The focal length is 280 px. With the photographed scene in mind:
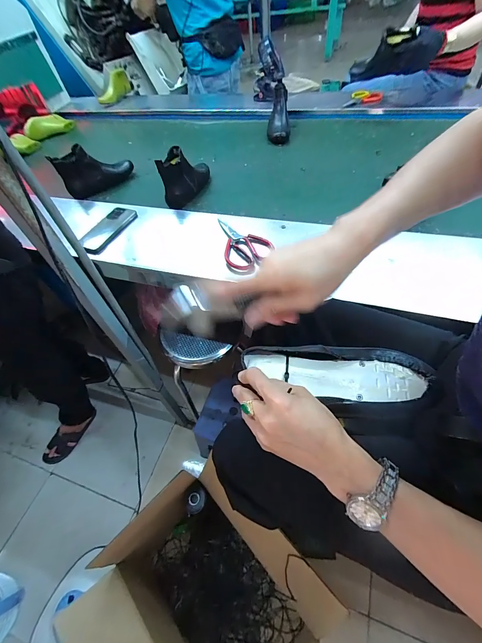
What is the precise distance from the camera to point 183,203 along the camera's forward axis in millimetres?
856

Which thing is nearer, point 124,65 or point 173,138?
point 173,138

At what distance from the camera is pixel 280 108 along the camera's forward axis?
1011 mm

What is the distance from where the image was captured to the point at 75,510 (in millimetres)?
1037

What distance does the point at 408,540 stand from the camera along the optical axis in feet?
0.73

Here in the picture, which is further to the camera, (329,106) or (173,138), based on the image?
(173,138)

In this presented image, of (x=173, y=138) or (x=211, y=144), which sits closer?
(x=211, y=144)

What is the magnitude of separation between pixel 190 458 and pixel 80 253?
93.5 cm

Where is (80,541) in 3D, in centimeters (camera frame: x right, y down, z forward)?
(-55.8, 76.5, 97.4)

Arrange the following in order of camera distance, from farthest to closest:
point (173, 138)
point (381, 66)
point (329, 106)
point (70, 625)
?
point (173, 138), point (329, 106), point (381, 66), point (70, 625)

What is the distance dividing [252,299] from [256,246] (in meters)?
0.48

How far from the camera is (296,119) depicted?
1.15 meters

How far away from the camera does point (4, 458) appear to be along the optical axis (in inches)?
45.86

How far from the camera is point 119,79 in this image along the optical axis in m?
1.50

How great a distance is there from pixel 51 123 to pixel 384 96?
147.5 cm

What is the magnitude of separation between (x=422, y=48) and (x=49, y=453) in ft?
6.56

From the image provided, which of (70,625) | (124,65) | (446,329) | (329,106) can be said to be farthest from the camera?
(124,65)

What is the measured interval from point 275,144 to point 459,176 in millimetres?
945

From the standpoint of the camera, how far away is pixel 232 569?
0.88m

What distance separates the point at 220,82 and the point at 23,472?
214.6cm

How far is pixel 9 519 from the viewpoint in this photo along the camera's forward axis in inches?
40.77

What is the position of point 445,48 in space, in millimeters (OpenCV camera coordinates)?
(693, -925, 948)

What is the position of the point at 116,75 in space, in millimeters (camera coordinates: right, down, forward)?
(-673, -1327, 1512)
